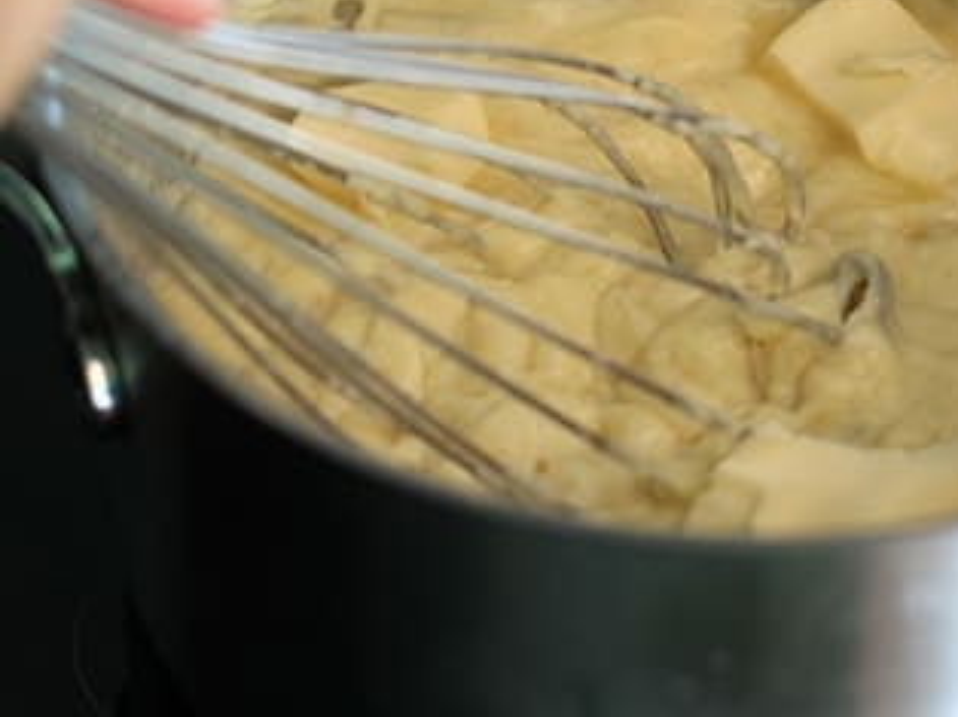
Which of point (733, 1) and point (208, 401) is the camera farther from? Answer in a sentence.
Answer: That would be point (733, 1).
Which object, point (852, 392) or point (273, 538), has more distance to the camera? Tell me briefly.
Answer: Probably point (852, 392).
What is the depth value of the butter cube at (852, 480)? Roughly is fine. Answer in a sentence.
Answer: Its depth is about 44 cm.
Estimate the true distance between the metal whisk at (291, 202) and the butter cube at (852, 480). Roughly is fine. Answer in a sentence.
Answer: It's about 8 cm.
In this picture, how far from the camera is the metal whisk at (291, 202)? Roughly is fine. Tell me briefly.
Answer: Roughly 45 cm.
